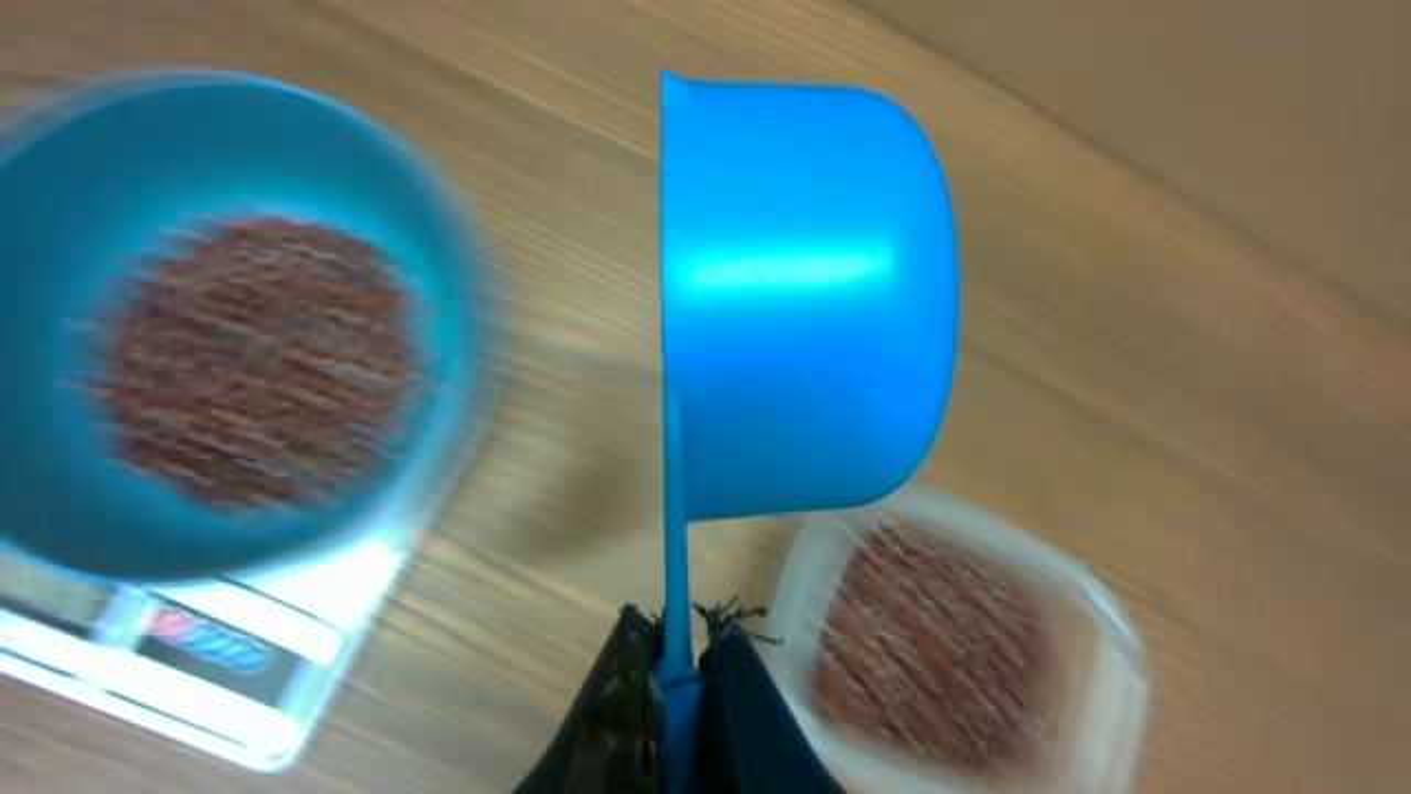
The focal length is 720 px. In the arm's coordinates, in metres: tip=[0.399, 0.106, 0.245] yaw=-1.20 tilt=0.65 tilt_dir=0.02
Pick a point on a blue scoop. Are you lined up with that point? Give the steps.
Blue scoop: pixel (805, 287)
Spot straight below the gripper: (564, 559)
Error right in the image ≈ 0.012 m
Error up in the image ≈ 0.050 m
Image right, in the arm's axes = (cos(yaw), sin(yaw)) = (cos(-1.20), sin(-1.20)) = (0.362, -0.932)
Image up, in the arm's axes = (-sin(yaw), cos(yaw)) = (0.932, 0.362)
Move = error right × image right + error up × image up = 0.012 × (0.362, -0.932) + 0.050 × (0.932, 0.362) = (0.051, 0.007) m
Target = tip + move = (0.399, 0.106) + (0.051, 0.007) = (0.450, 0.113) m
Length of the move = √(0.051² + 0.007²) = 0.051 m
Lined up (within 0.02 m)? 0.051 ≥ 0.02, so no
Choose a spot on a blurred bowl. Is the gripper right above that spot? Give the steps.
Blurred bowl: pixel (243, 153)
Spot straight below the gripper: (564, 559)
Error right in the image ≈ -0.129 m
Error up in the image ≈ 0.151 m
Image right, in the arm's axes = (cos(yaw), sin(yaw)) = (cos(-1.20), sin(-1.20)) = (0.362, -0.932)
Image up, in the arm's axes = (-sin(yaw), cos(yaw)) = (0.932, 0.362)
Move = error right × image right + error up × image up = -0.129 × (0.362, -0.932) + 0.151 × (0.932, 0.362) = (0.094, 0.175) m
Target = tip + move = (0.399, 0.106) + (0.094, 0.175) = (0.493, 0.281) m
Length of the move = √(0.094² + 0.175²) = 0.199 m
Lined up (within 0.02 m)? 0.199 ≥ 0.02, so no
